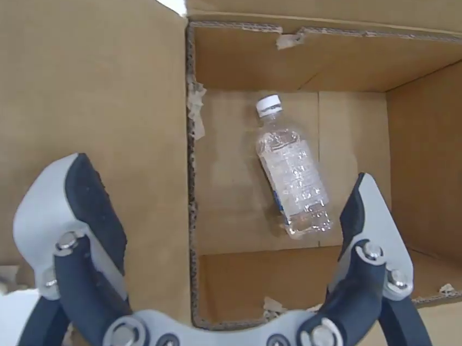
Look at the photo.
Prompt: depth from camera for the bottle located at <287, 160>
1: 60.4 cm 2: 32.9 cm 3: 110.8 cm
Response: 2

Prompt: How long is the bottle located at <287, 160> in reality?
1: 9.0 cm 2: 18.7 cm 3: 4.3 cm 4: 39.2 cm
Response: 2

